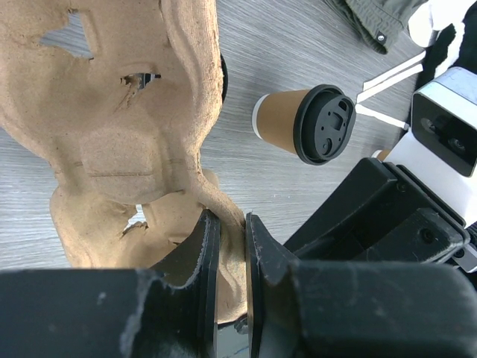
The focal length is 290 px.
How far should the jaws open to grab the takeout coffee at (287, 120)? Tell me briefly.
Approximately 7.7 centimetres.
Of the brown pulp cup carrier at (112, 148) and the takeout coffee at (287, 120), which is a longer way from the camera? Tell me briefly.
The farther one is the takeout coffee.
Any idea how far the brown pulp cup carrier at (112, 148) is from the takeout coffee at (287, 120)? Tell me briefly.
It comes to 22.5 centimetres.
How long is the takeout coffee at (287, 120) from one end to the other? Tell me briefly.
My estimate is 11.2 centimetres.
